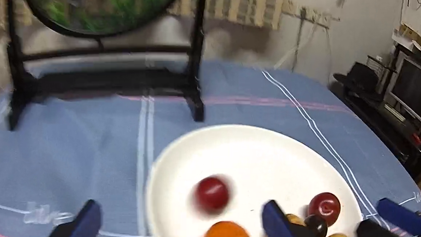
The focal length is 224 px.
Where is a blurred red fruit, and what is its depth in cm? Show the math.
Position in the image: (212, 194)
Endpoints: (194, 197), (230, 194)
Apparent size = √((230 − 194)² + (197 − 194)²) = 36 px
True size ≈ 3.5 cm
Depth = focal length × true size ÷ apparent size = 224 × 3.5 ÷ 36 = 21.8 cm
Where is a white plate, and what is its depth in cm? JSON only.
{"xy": [257, 146], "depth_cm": 30.5}
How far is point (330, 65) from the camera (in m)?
1.07
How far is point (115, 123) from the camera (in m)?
0.34
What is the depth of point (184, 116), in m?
0.39
